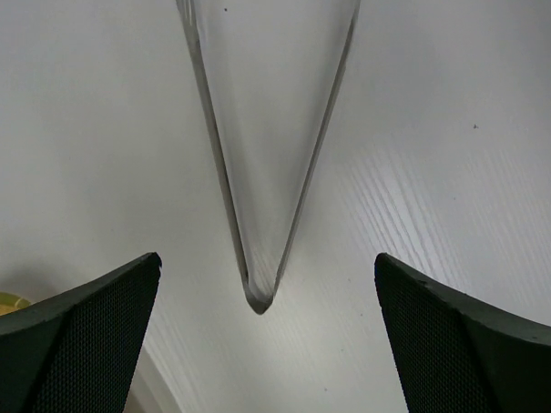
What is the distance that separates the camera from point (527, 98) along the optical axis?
25.7cm

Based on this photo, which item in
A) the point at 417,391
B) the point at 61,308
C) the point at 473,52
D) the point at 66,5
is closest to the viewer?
the point at 61,308

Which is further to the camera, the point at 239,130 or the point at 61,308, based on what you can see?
the point at 239,130

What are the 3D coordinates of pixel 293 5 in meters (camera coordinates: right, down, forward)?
(0.014, -0.151, 0.266)

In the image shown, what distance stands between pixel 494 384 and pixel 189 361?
0.267m

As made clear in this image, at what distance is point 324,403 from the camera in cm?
28.5

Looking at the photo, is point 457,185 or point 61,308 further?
point 457,185

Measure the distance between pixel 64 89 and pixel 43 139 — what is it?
0.044 meters

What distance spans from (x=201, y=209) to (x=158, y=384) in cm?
15.4

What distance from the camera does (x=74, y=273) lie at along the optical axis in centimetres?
29.5

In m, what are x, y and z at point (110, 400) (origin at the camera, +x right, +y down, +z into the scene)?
(-0.049, 0.058, 0.104)

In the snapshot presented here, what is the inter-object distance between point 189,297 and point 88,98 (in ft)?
0.588

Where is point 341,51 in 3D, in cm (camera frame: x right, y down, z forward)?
(4.9, -11.5, 26.6)

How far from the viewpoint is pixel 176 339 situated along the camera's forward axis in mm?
292

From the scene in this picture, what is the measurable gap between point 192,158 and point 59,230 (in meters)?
0.129

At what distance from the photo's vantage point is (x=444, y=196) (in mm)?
267

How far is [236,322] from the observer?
11.29 inches

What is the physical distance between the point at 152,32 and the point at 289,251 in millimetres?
201

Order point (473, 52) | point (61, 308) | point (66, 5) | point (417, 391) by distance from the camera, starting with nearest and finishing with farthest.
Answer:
1. point (61, 308)
2. point (417, 391)
3. point (473, 52)
4. point (66, 5)

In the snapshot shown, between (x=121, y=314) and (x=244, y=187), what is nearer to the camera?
(x=121, y=314)

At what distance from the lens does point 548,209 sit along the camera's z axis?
0.261 m

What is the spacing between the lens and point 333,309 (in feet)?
0.917

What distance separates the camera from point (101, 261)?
29.2 centimetres
